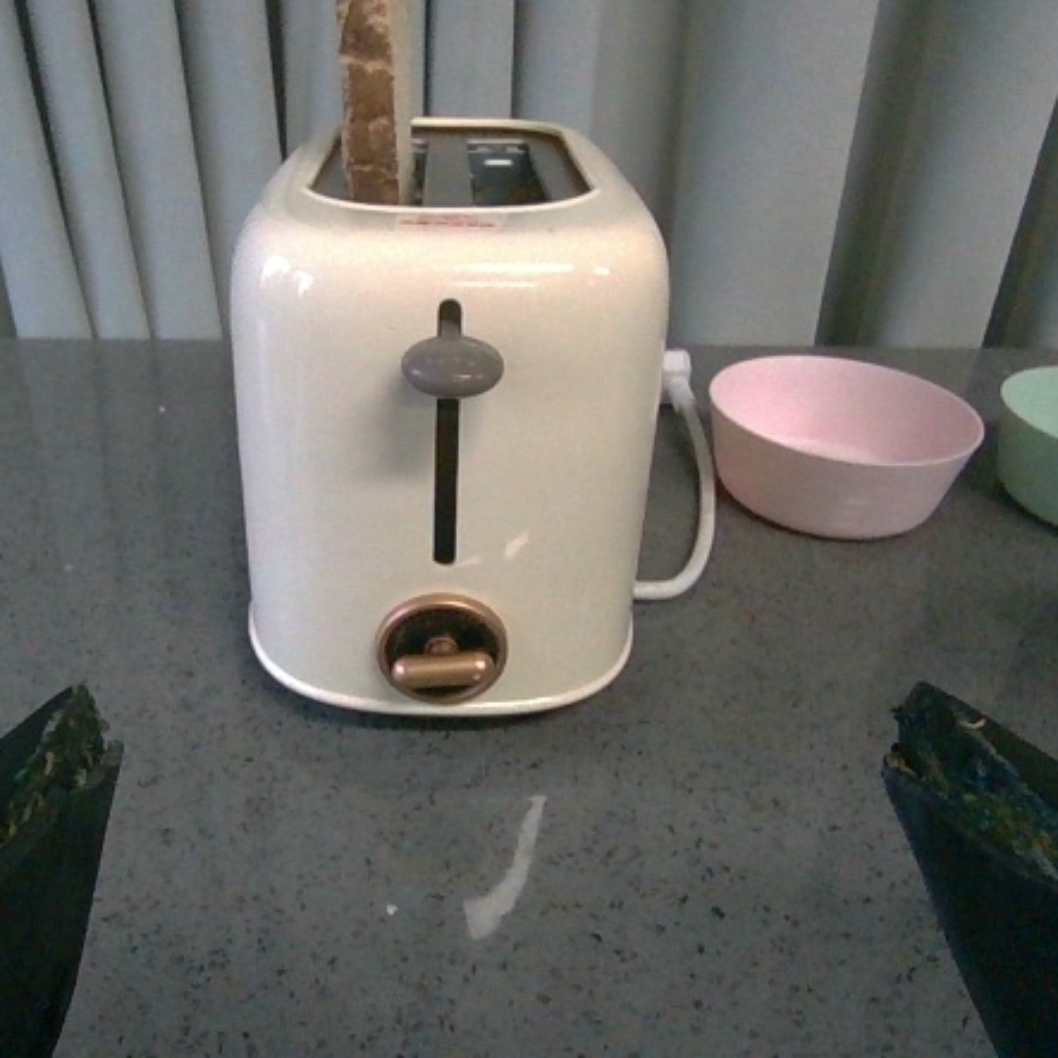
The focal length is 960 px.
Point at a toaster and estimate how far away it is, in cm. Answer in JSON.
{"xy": [450, 354], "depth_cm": 23.2}
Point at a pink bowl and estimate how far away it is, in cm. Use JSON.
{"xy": [872, 478], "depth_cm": 39.1}
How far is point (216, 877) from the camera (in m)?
0.265
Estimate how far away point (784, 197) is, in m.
0.580
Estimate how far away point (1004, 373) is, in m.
0.590
